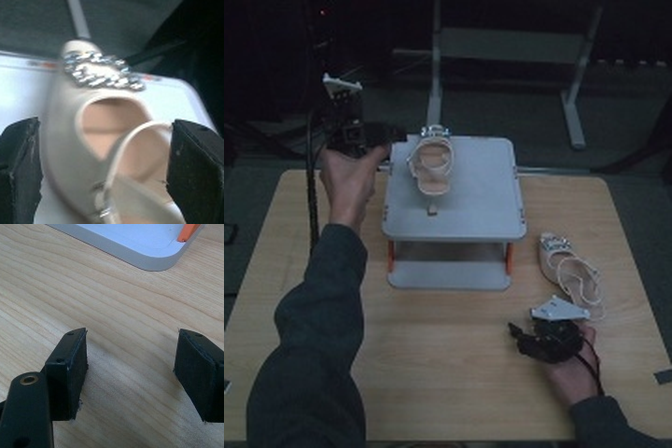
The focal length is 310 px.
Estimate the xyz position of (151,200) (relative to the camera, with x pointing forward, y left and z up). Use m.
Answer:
(0.139, -0.018, -0.040)

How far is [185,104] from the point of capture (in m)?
0.326

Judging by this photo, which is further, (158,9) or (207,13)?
(158,9)

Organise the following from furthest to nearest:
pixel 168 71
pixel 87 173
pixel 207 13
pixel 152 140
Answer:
pixel 168 71, pixel 207 13, pixel 152 140, pixel 87 173

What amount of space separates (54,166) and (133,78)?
0.087 meters

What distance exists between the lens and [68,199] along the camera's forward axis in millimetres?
180

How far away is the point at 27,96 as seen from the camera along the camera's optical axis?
0.220 meters

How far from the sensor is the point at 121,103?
0.763 ft

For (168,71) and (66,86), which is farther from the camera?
(168,71)

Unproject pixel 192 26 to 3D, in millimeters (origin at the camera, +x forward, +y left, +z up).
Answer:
(1461, -357, 385)

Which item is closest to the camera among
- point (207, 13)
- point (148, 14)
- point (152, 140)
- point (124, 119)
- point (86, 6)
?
point (152, 140)

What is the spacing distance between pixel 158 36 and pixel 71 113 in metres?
1.517

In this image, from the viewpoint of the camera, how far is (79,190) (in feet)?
0.565

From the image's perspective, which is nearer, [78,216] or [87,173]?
[87,173]

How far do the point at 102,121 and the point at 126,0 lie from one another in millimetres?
1990

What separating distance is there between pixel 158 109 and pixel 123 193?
0.529 feet

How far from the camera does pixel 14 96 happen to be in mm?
214

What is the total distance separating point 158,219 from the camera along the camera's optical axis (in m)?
0.136

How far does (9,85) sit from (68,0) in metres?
1.624

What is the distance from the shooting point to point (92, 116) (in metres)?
0.227

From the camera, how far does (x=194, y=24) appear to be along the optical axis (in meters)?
1.447

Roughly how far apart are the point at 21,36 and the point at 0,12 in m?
0.160

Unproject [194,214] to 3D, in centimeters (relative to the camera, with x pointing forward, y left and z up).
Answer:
(9.0, -2.4, -3.0)
